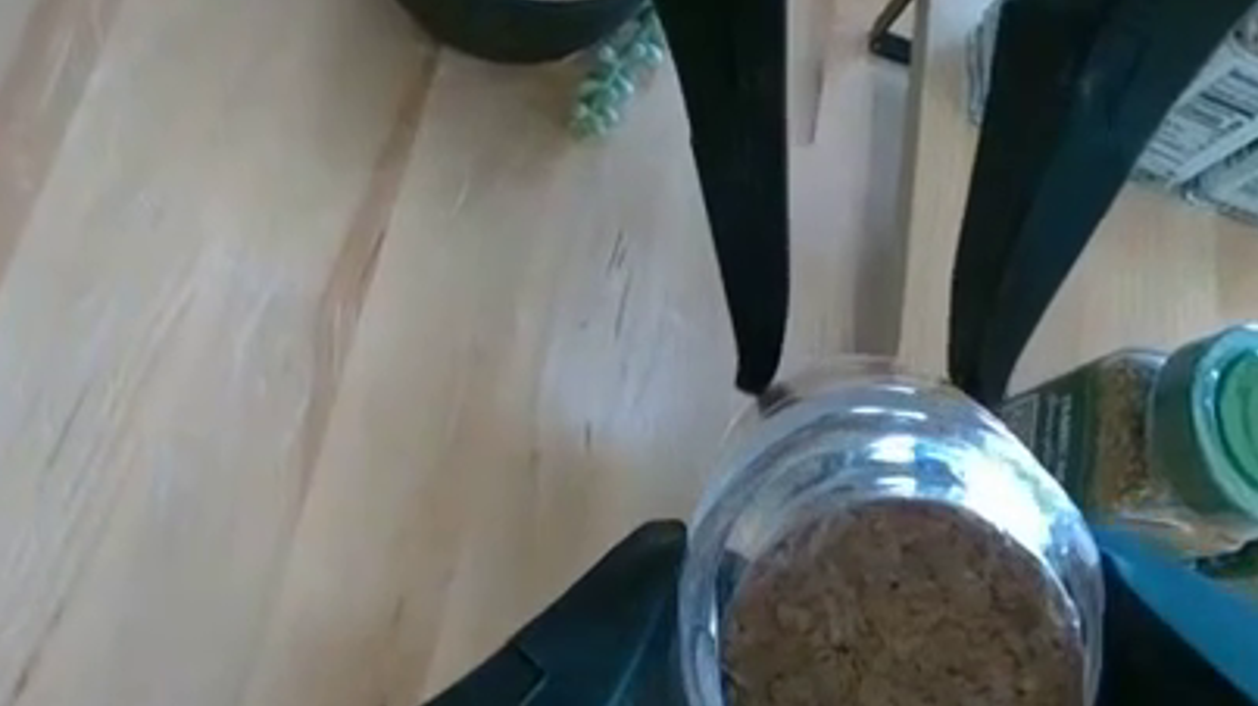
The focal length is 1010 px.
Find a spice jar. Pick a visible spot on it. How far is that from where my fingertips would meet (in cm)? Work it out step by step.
Where the fingertips would meet: at (880, 557), depth ≈ 10.9 cm
Spice jar: at (894, 585), depth ≈ 8.2 cm
Forward = object depth - fingertip depth = 8.2 - 10.9 = -2.7 cm
Right of the fingertips ≈ -0.1 cm
Down from the fingertips ≈ -0.2 cm
Total distance = √(forward² + right² + down²) = √((-2.7)² + (-0.1)² + (-0.2)²) = 2.7 cm
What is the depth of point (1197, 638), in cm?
7.5
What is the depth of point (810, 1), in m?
0.39
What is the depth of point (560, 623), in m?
0.08
